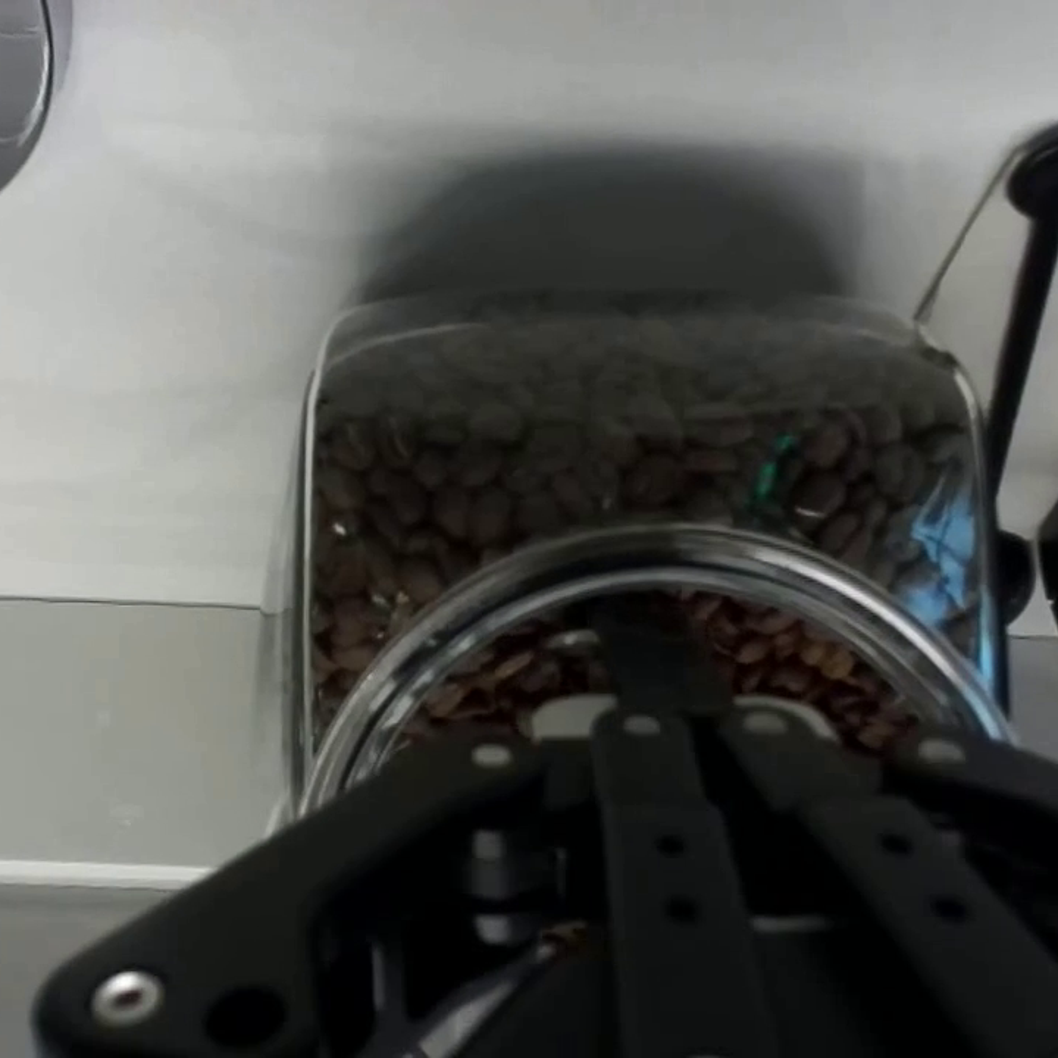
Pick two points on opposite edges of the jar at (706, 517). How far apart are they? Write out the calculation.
Real span ≈ 13.0 cm
Opposite edges: (283, 562), (989, 488)
Span in the image = sqrt((989 - 283)^2 + (562 - 488)^2) = 710 px
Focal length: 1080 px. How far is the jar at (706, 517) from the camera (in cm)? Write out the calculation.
Distance from the camera = focal length * real span / span in the image = 1080 * 13.0 / 710 = 19.8 cm
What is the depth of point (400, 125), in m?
0.231
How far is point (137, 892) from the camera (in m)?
0.354
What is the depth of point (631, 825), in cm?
10.0
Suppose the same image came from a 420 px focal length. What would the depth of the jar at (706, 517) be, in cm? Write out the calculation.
Distance from the camera = focal length * real span / span in the image = 420 * 13.0 / 710 = 7.7 cm
